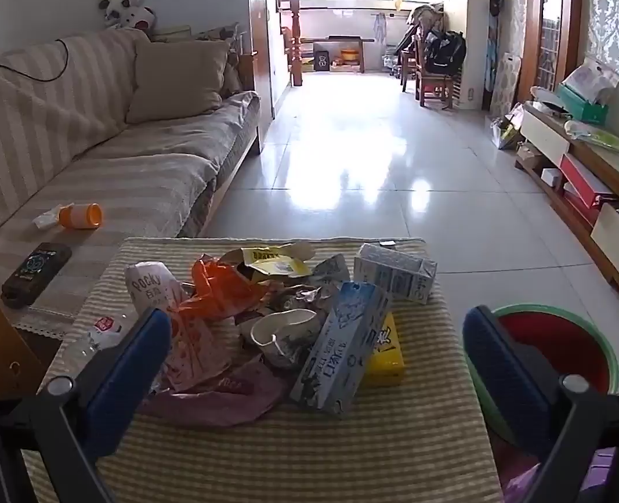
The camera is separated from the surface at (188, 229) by 95.1 cm.
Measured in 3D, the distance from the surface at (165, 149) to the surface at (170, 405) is 103.7 cm.
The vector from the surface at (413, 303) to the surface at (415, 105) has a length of 282.2 cm.
